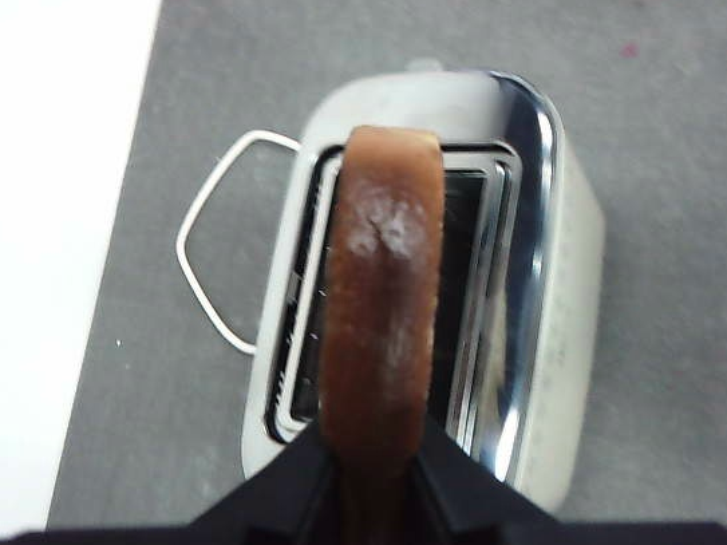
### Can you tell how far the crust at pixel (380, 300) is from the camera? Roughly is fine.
88 mm

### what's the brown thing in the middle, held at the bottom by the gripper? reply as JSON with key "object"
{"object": "slice of bread"}

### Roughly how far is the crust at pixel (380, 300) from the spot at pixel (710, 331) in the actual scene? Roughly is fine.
387 mm

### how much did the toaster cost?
can't tell from the photo

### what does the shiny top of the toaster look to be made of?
It looks like polished metal.

